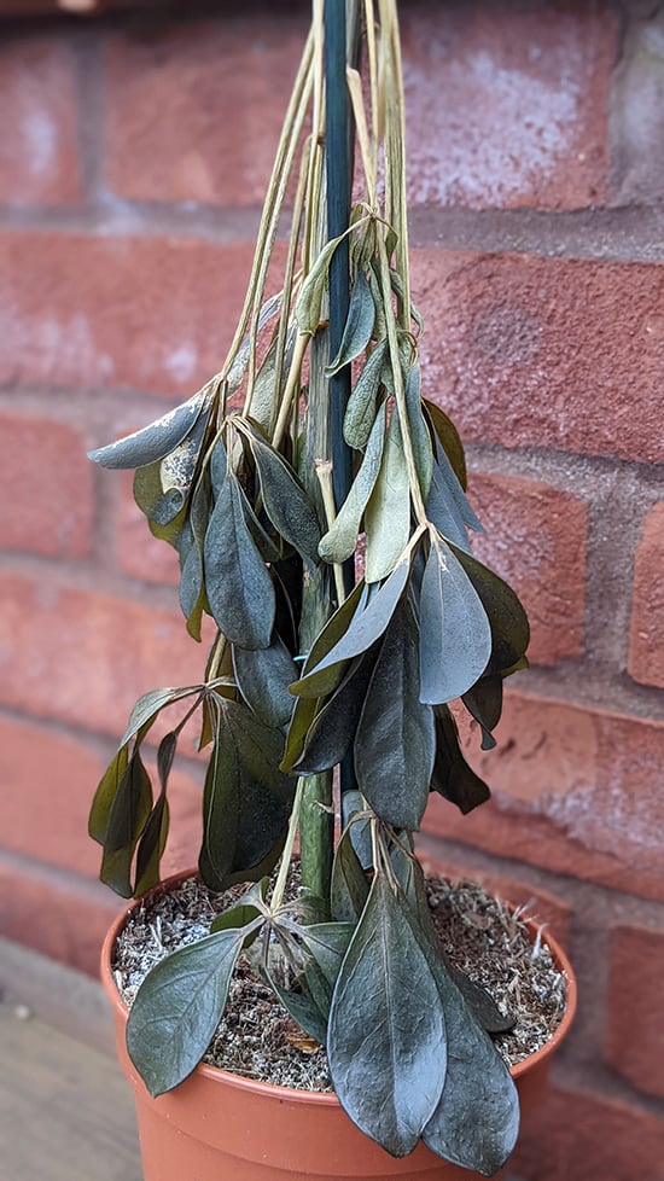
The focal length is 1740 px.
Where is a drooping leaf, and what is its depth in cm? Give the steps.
Pixel: (388, 1029)
Opposite edges: (378, 874), (392, 1155)
Size in pixels = √((392 − 378)² + (1155 − 874)²) = 281 px
Actual size ≈ 8.3 cm
Distance = focal length × actual size / size in pixels = 1740 × 8.3 / 281 = 51.4 cm
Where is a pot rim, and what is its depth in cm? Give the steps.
Pixel: (321, 1094)
Opposite edges: (104, 982), (564, 1036)
Size in pixels = √((564 − 104)² + (1036 − 982)²) = 463 px
Actual size ≈ 14.8 cm
Distance = focal length × actual size / size in pixels = 1740 × 14.8 / 463 = 55.6 cm
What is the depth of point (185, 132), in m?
0.743
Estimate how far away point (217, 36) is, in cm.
72.3
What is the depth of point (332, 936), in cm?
54.0
